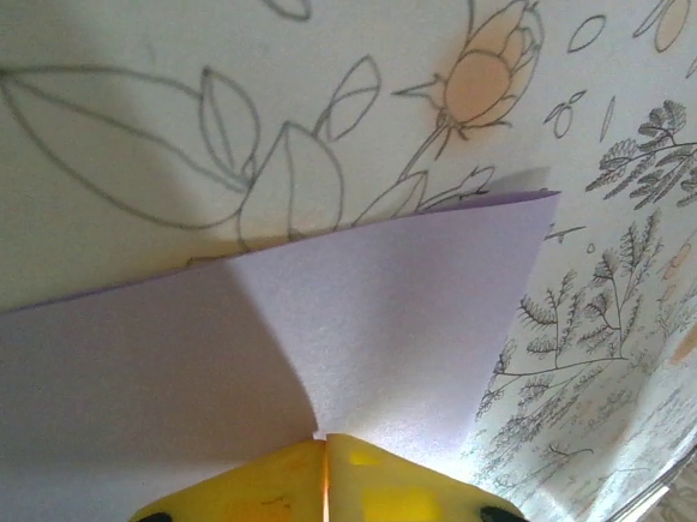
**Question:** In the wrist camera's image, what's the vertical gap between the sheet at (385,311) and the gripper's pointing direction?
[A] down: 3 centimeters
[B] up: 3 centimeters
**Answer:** [B]

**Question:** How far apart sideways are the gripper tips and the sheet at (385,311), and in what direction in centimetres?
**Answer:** right: 1 centimeter

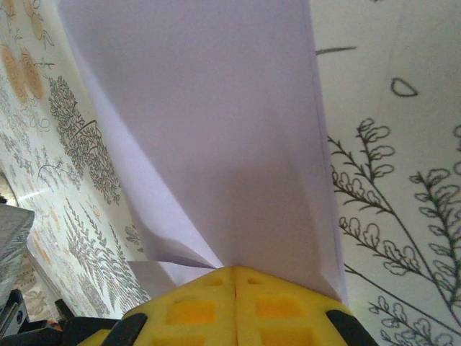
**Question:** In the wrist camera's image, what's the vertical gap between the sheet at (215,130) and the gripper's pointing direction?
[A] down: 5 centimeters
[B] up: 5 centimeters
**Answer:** [B]

